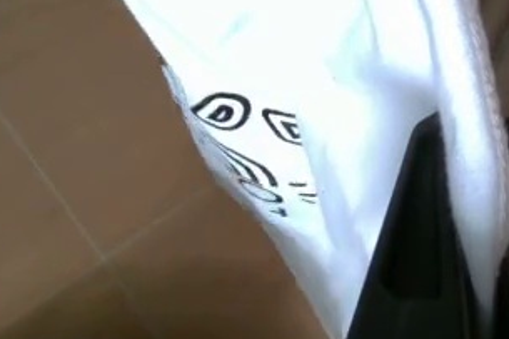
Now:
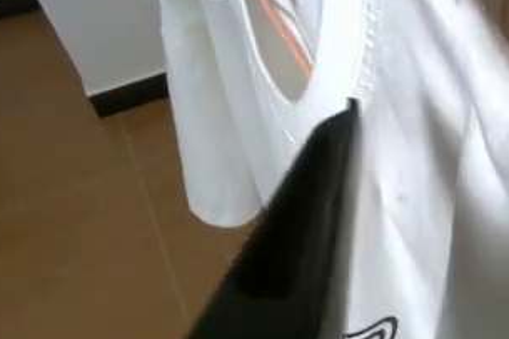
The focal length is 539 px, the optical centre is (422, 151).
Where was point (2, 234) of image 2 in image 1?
out of view
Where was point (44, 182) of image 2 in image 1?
out of view
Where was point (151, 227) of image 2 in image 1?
out of view
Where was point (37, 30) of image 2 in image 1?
out of view
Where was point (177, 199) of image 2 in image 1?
out of view
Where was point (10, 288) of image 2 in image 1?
out of view
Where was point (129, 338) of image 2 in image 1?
out of view
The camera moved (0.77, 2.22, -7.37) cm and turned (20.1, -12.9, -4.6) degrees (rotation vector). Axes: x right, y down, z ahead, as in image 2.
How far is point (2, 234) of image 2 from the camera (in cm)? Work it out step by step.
Same point in image 1: out of view, so can't triangulate
Depth ~ 138.5 cm
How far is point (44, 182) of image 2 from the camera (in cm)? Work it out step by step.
Same point in image 1: out of view, so can't triangulate
Depth ~ 151.0 cm
